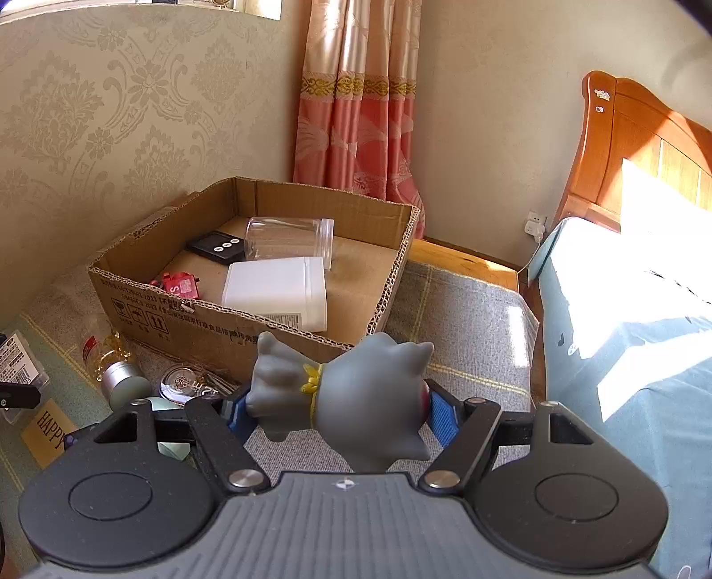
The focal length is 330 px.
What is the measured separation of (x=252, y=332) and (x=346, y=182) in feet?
2.614

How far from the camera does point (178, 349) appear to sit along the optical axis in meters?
0.247

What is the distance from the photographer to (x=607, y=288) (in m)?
0.660

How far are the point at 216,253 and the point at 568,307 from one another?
0.935 metres

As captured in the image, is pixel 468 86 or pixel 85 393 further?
pixel 468 86

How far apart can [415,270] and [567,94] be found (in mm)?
1220

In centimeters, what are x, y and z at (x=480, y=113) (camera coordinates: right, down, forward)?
(54.4, -76.4, 108.5)

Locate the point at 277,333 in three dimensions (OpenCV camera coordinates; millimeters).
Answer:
(-40, 17, 195)

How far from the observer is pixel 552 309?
93.1 centimetres

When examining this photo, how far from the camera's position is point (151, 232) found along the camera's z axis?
11.72 inches

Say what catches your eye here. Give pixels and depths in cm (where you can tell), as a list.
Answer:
- black timer [218,245]: 35.4 cm
- white tub [276,290]: 25.9 cm
- yellow collar [311,379]: 11.4 cm
- clear jar [289,241]

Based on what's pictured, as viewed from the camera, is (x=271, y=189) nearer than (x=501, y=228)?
Yes

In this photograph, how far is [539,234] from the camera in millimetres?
1237

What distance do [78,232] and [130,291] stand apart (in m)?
0.258

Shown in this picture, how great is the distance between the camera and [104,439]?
0.202ft

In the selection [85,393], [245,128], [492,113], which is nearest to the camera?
[85,393]

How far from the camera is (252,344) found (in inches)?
8.28

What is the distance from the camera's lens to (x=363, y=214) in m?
0.396
